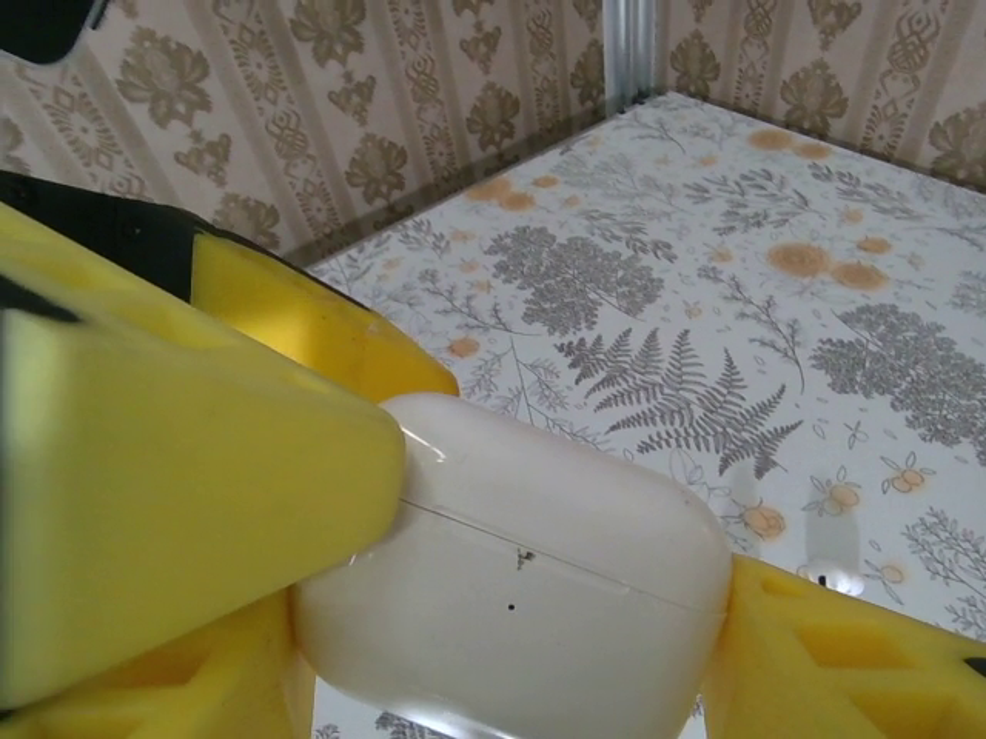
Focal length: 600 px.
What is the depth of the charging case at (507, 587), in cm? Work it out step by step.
Actual size ≈ 4.4 cm
Opposite edges: (383, 540), (704, 662)
Apparent size = √((704 - 383)² + (662 - 540)²) = 343 px
Depth = focal length × actual size / apparent size = 600 × 4.4 / 343 = 7.7 cm
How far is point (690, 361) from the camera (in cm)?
38.7
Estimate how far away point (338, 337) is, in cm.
11.6
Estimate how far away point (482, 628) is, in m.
0.075
